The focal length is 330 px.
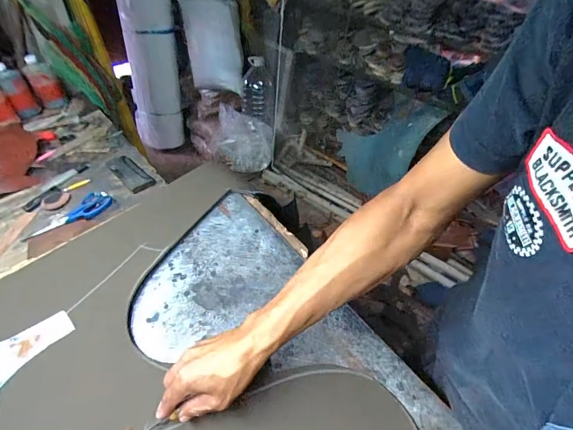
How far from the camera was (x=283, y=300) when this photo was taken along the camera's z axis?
373 mm

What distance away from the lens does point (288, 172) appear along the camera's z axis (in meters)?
1.98

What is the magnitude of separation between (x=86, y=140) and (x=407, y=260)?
0.94 meters

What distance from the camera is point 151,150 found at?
7.436 ft

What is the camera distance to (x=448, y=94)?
1.43m

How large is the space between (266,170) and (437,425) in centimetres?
166.7

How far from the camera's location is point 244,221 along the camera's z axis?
623mm

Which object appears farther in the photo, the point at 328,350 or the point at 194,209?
the point at 194,209

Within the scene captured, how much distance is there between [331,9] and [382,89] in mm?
430

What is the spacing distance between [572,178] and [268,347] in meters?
0.30

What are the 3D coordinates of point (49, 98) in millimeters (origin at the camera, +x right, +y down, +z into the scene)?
(-740, -365, 1039)

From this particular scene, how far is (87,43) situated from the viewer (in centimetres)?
115.2

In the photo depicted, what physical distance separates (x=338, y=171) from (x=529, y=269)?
167.0 centimetres

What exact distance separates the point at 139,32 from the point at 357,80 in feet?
3.95

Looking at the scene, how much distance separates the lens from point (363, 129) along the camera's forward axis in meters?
1.78

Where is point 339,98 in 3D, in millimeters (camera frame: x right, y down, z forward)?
(280, -616, 1766)

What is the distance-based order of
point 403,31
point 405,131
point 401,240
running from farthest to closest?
point 405,131
point 403,31
point 401,240

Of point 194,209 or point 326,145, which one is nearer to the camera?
point 194,209

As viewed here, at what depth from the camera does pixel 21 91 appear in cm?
99.0

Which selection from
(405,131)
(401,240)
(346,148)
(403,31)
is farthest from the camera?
(346,148)

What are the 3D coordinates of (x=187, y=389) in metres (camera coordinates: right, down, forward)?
(-0.106, 0.188, 0.358)

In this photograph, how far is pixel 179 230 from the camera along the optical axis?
2.370 ft

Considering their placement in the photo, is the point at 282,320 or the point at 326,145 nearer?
the point at 282,320
